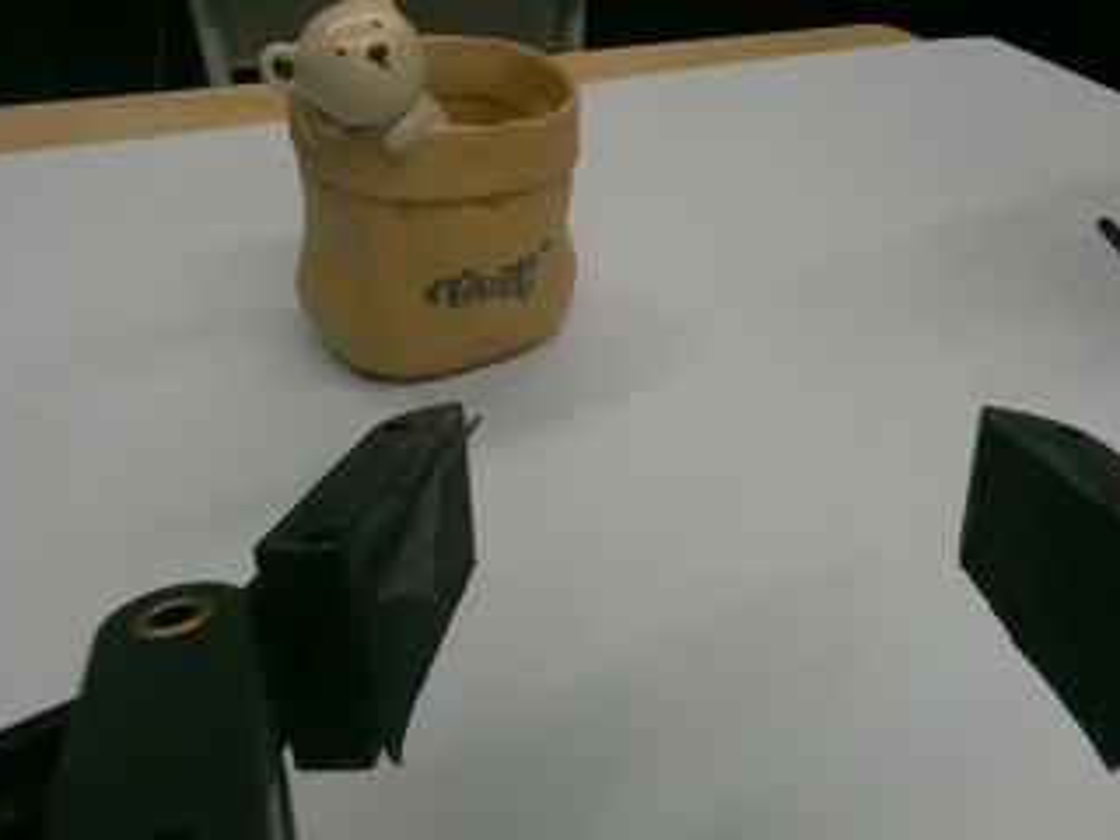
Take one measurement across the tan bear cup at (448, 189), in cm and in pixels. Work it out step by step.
Physical size ~ 7.1 cm
Edge pixels: (302, 189), (568, 189)
Size in pixels = 568 - 302 = 266 px
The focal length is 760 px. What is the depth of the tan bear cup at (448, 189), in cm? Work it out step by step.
Depth = focal length * physical size / size in pixels = 760 * 7.1 / 266 = 20.3 cm
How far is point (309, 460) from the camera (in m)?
0.204
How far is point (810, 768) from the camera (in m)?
0.160
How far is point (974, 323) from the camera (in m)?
0.296
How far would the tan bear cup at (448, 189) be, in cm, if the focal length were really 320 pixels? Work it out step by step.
Depth = focal length * physical size / size in pixels = 320 * 7.1 / 266 = 8.5 cm
